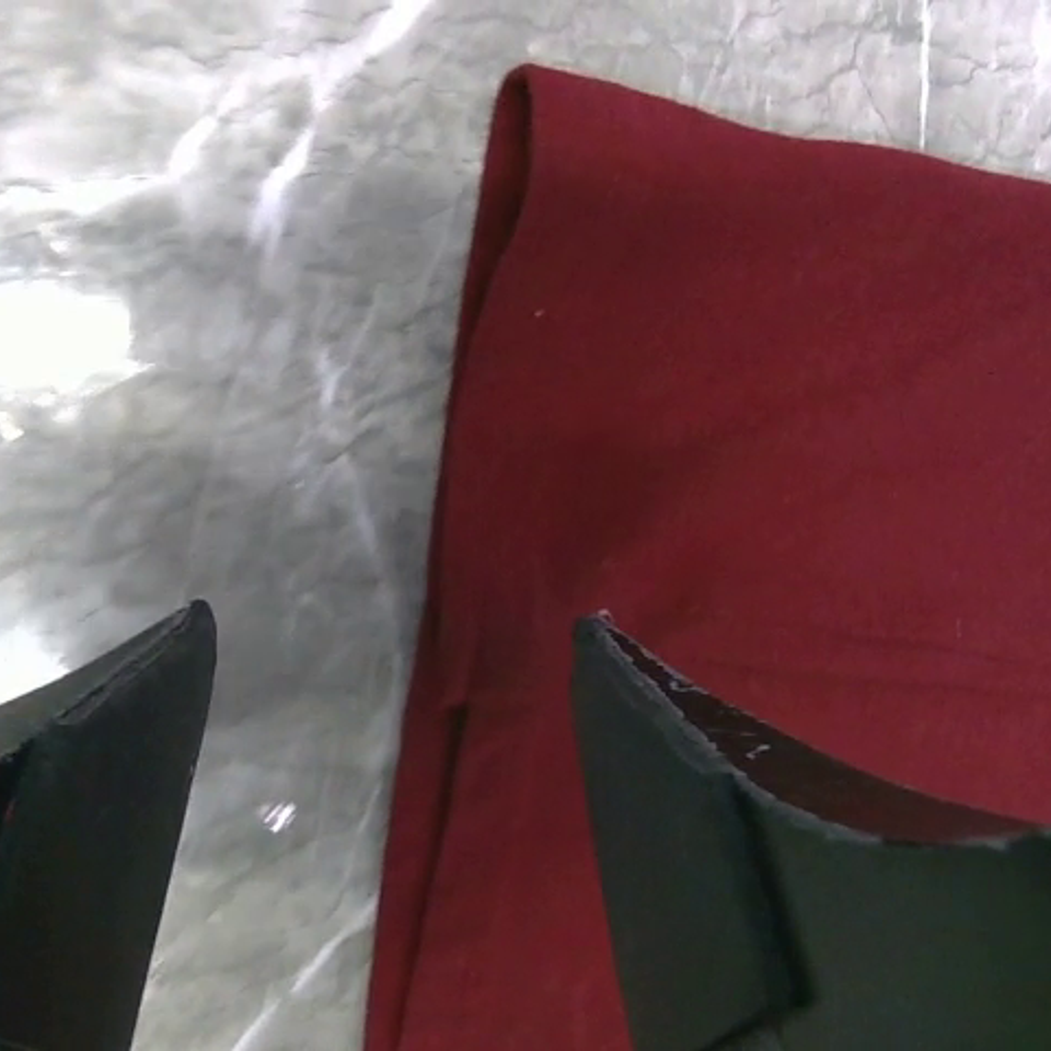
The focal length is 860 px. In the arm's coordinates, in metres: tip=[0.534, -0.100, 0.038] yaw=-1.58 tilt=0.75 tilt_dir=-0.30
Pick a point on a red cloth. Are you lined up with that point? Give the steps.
Red cloth: at (789, 395)
Where the gripper would land if lowered straight down: (368, 604)
Error right in the image ≈ 0.085 m
Error up in the image ≈ 0.041 m
Image right, in the arm's axes = (cos(yaw), sin(yaw)) = (cos(-1.58), sin(-1.58)) = (-0.009, -1.000)
Image up, in the arm's axes = (-sin(yaw), cos(yaw)) = (1.000, -0.009)
Move = error right × image right + error up × image up = 0.085 × (-0.009, -1.000) + 0.041 × (1.000, -0.009) = (0.040, -0.085) m
Goal = tip + move = (0.534, -0.100) + (0.040, -0.085) = (0.574, -0.185) m
Distance to move = √(0.040² + (-0.085)²) = 0.094 m
Lined up (within 0.02 m)? 0.094 ≥ 0.02, so no
